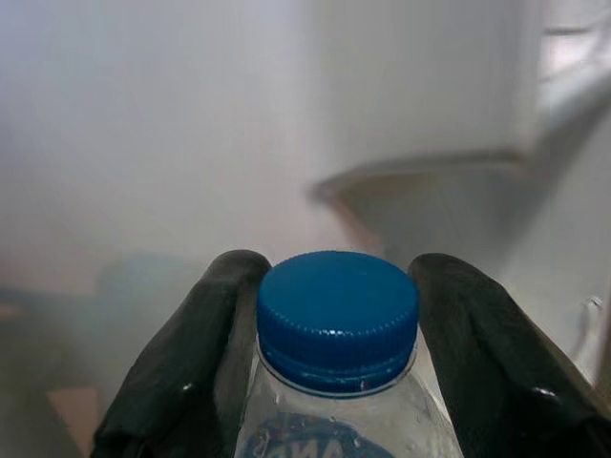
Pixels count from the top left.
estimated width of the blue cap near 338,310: 3 cm
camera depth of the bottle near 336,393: 7 cm
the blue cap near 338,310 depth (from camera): 7 cm
